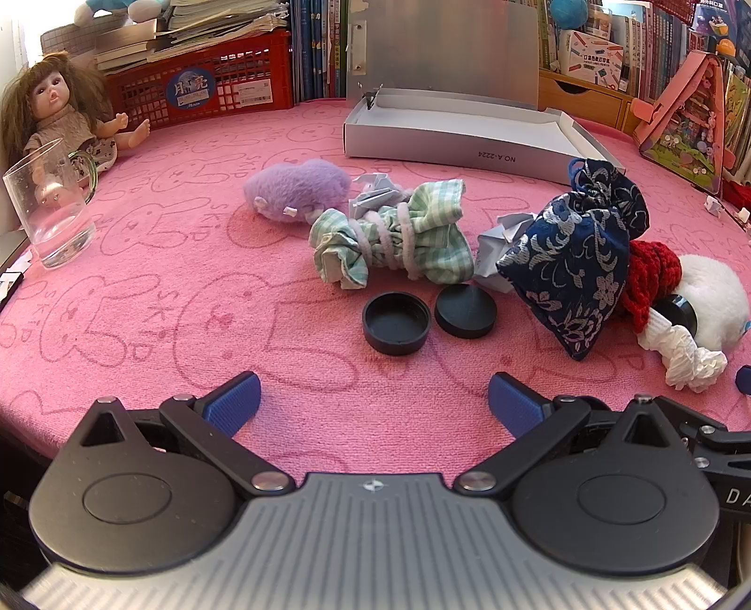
If you index the photo as a matrix with rows counted from the top, does the purple plush sit in a later row than the black round cap at (x=465, y=310)? No.
Scanning the image right to left, which of the black round cap at (x=465, y=310) or the purple plush would the arm reach last? The purple plush.
A horizontal scan of the image sees the black round cap at (x=465, y=310) before the purple plush. At which edge, left or right, does the scan finish? Left.
If the robot must leave behind whichever item appears nearer the bottom of the photo, which of the purple plush or the black round cap at (x=465, y=310) does it take? The purple plush.
